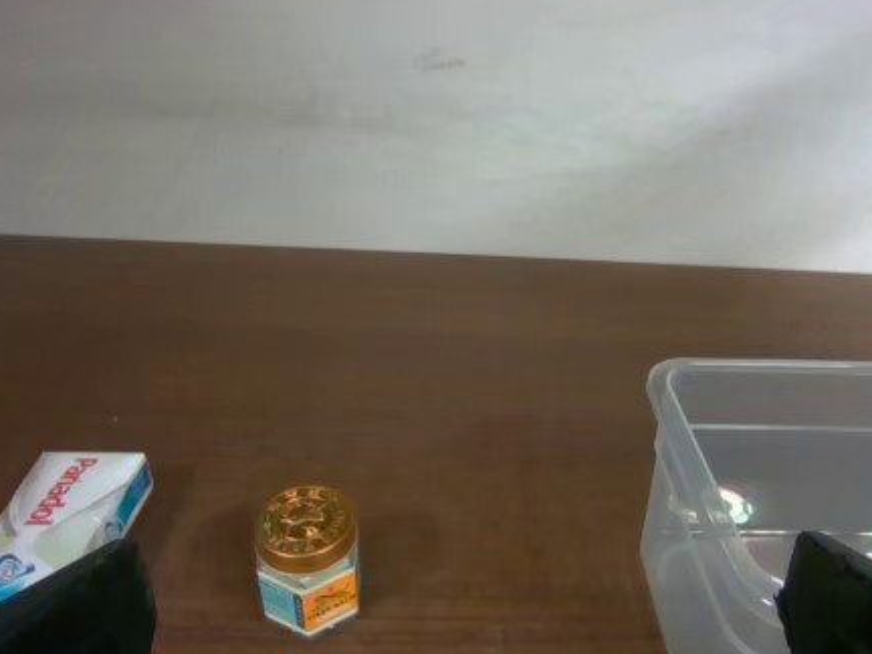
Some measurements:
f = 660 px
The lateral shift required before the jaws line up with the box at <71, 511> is 17.6cm to the left.
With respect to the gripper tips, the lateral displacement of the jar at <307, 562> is 6.4cm to the left.
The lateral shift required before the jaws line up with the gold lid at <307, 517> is 6.7cm to the left.
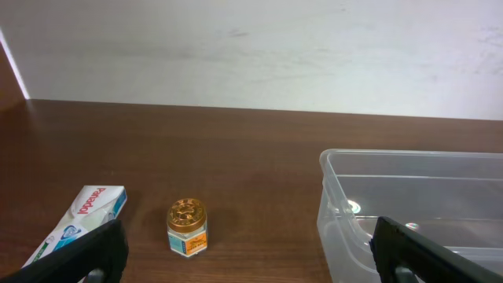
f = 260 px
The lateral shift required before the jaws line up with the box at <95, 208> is 17.6cm to the left.
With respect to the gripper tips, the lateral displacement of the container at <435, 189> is 22.3cm to the right.
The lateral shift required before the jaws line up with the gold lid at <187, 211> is 6.7cm to the left.
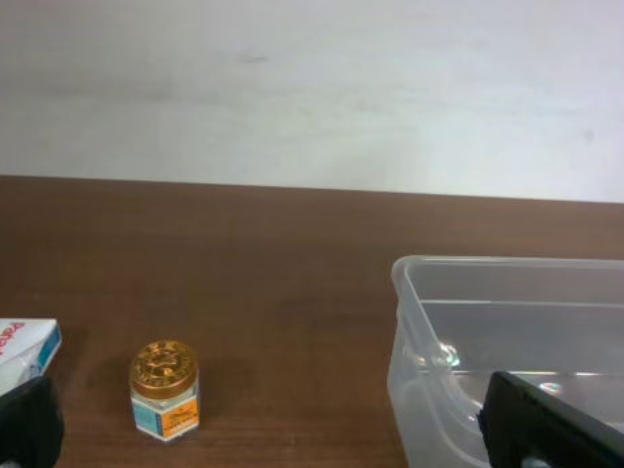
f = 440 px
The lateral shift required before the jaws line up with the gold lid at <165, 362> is 6.7cm to the left.
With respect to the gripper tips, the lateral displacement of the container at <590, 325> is 22.3cm to the right.
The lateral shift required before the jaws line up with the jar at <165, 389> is 6.4cm to the left.
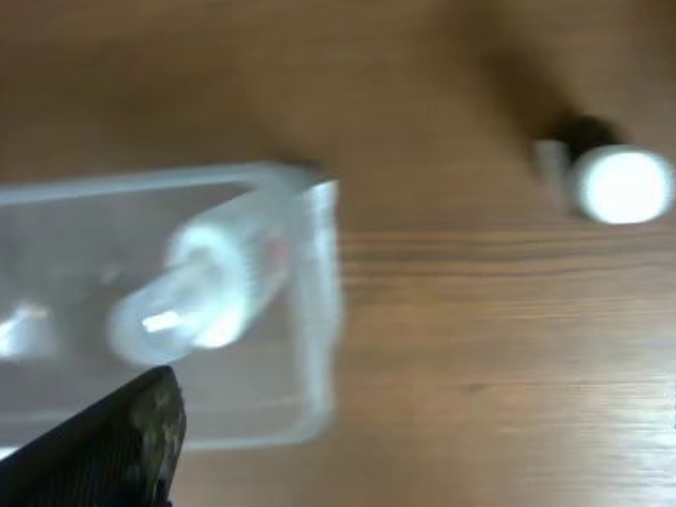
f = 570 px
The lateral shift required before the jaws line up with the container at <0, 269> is 27.2cm to the left.
